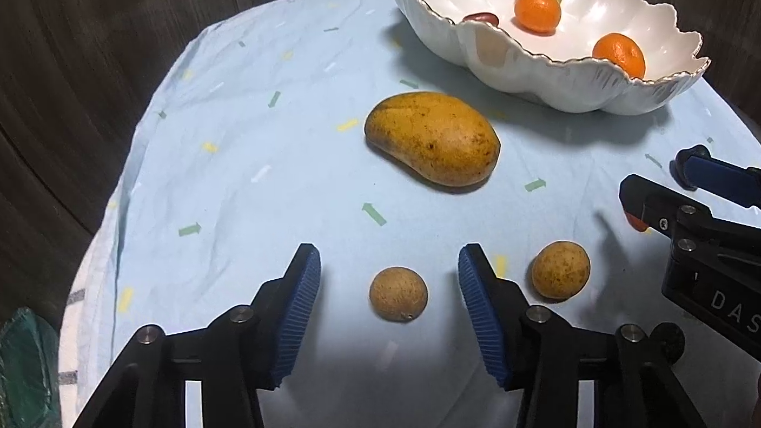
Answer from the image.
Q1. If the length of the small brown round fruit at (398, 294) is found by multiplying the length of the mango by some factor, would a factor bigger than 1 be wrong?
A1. Yes.

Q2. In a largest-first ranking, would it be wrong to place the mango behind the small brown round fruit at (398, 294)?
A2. Yes.

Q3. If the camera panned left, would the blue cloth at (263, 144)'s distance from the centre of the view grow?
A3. No.

